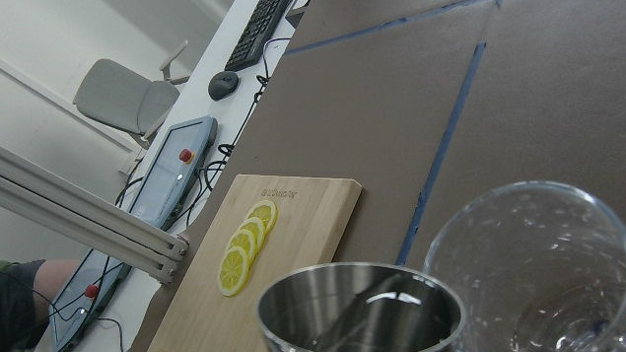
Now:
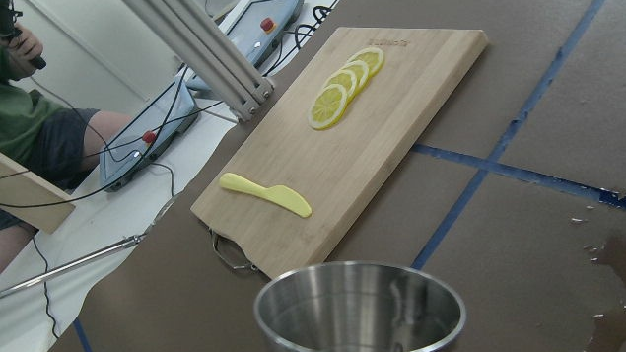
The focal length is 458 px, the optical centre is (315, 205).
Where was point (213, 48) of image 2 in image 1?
[117, 230]
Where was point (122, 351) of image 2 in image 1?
out of view
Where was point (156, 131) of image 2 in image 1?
[97, 283]
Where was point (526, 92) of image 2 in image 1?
[400, 243]
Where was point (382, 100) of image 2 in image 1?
[280, 260]
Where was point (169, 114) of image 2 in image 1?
[107, 263]
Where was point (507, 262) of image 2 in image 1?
out of view
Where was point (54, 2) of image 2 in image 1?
out of view
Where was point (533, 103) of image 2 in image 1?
[407, 255]
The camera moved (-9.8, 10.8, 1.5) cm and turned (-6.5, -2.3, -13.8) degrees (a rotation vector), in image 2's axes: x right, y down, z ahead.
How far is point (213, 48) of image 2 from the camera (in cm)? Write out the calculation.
Same point in image 1: (117, 230)
Lens distortion: small
Corrected for the turn = (117, 230) rotated by (6.5, 2.3, 13.8) degrees = (143, 133)
Parallax in y = 133 - 48 = 85 px
Pixels from centre = 133 - 205 = -72 px
Depth = (focal length * move down - pixels from centre * move ahead) / parallax = (458 * 10.8 - (-72) * 1.5) / 85 = (4946.4 - (-108)) / 85 = 5054.4 / 85 = 59.5 cm
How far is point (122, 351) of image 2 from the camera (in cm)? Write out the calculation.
Same point in image 1: out of view, so can't triangulate
Estimated depth: about 52.8 cm
